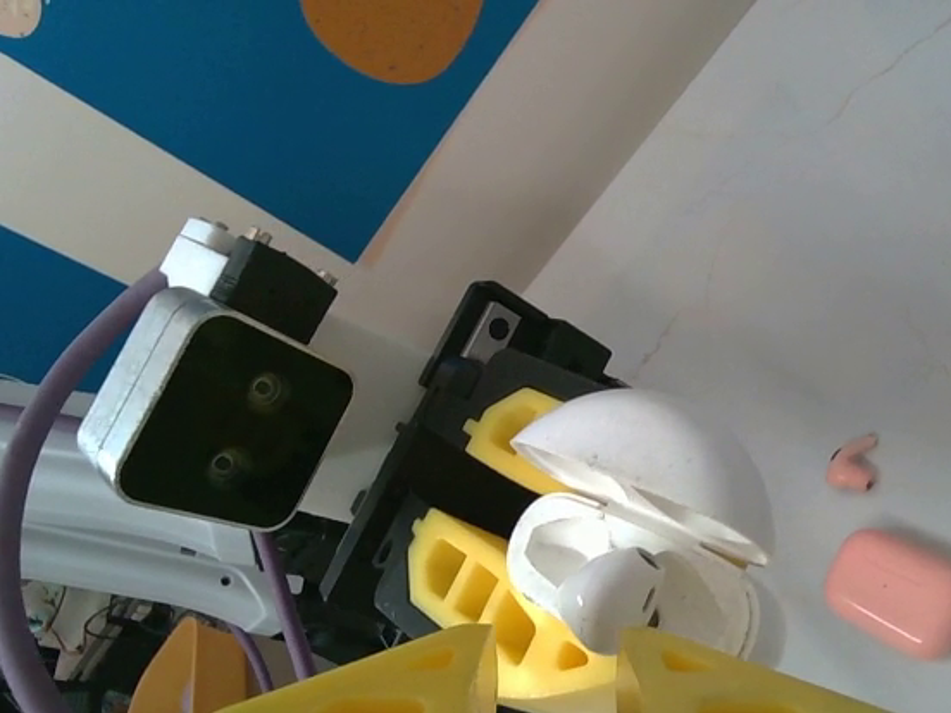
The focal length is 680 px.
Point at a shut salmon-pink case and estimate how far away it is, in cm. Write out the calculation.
Location: (900, 591)
Opposite edges: (876, 636), (927, 546)
Size in pixels = √((927 - 876)² + (636 - 546)²) = 103 px
Actual size ≈ 4.5 cm
Depth = focal length · actual size / size in pixels = 680 · 4.5 / 103 = 29.7 cm
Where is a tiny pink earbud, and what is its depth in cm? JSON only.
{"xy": [848, 462], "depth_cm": 34.0}
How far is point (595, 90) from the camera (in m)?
0.64
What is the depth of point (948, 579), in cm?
28.1
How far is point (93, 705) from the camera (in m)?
1.24
